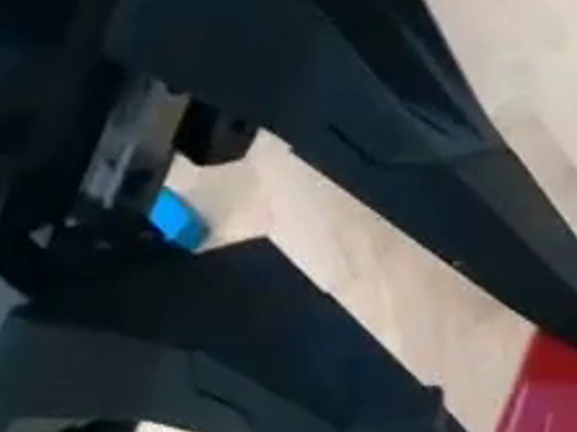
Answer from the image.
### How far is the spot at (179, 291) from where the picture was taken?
14 centimetres.

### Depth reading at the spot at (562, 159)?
33 centimetres.

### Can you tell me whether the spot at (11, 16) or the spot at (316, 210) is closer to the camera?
The spot at (11, 16).

